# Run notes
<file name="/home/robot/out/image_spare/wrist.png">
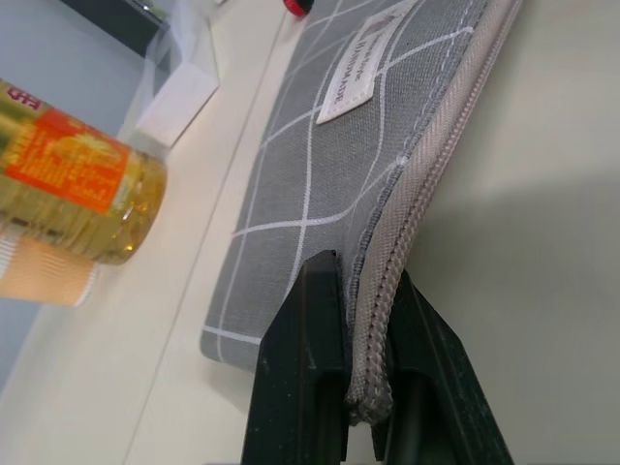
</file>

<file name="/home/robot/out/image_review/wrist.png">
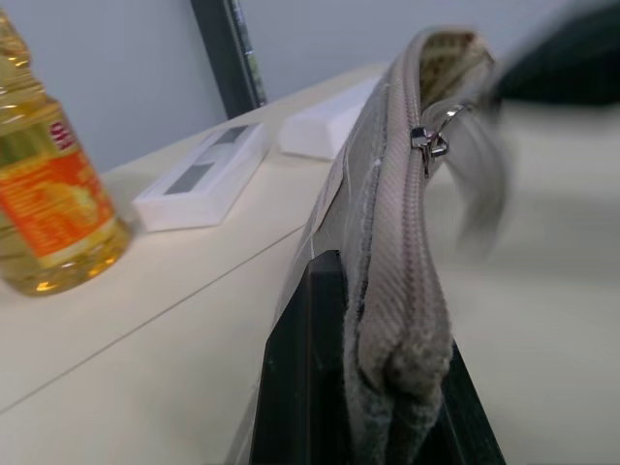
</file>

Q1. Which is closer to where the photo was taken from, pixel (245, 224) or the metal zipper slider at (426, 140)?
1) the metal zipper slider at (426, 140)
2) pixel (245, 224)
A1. 1) the metal zipper slider at (426, 140)

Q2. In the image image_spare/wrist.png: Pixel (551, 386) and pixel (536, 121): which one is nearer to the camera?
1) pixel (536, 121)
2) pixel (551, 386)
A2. 2) pixel (551, 386)

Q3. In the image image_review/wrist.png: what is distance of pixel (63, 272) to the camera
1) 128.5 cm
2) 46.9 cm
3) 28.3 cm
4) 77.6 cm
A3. 3) 28.3 cm

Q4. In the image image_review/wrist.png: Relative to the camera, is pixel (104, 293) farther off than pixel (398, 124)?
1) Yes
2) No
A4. 1) Yes

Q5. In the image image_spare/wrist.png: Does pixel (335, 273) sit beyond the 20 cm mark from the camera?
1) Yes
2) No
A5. 2) No

